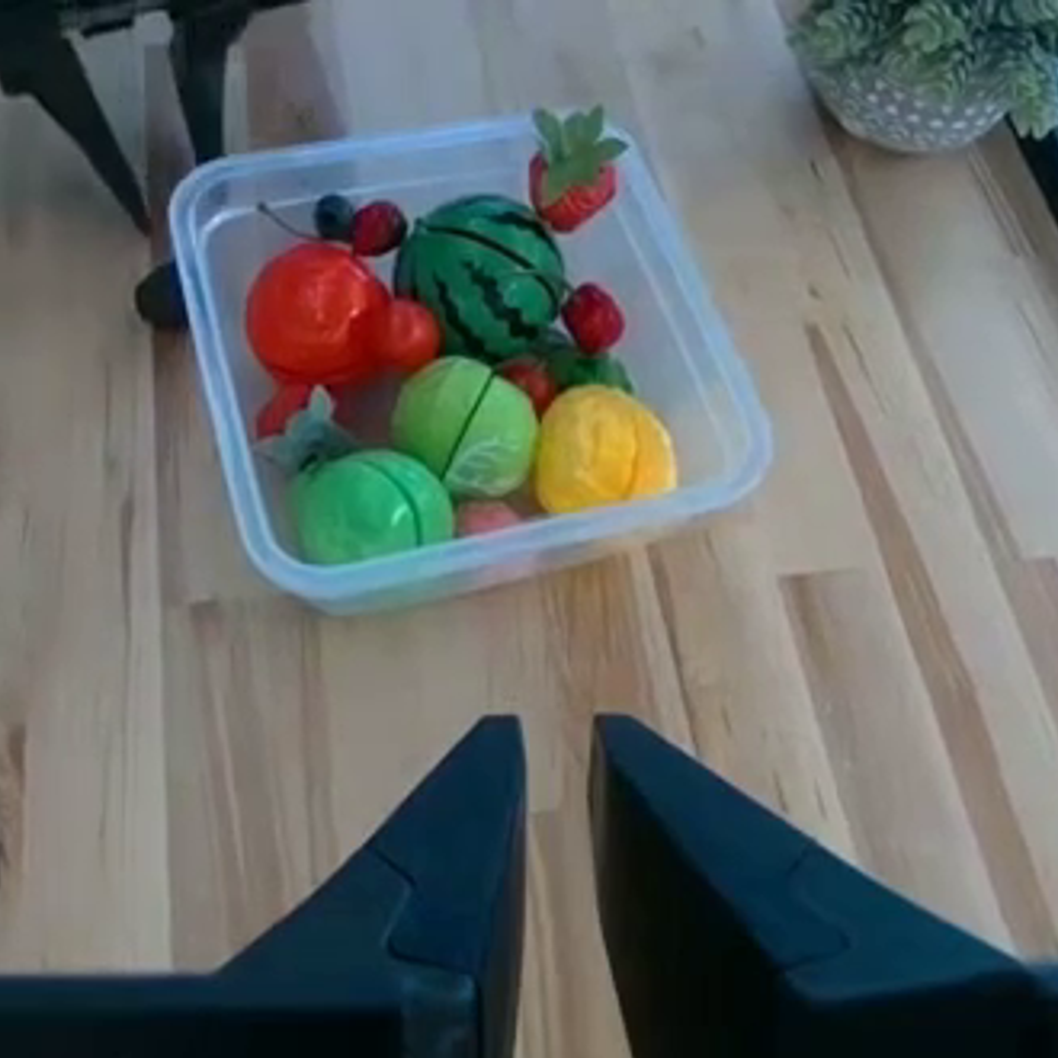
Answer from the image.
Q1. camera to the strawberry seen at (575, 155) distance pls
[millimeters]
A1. 386 mm

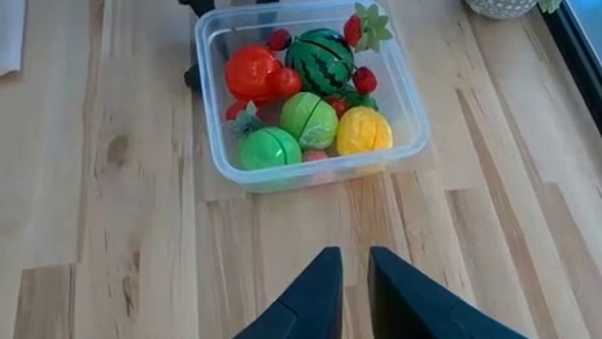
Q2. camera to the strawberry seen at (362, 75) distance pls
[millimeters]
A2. 401 mm

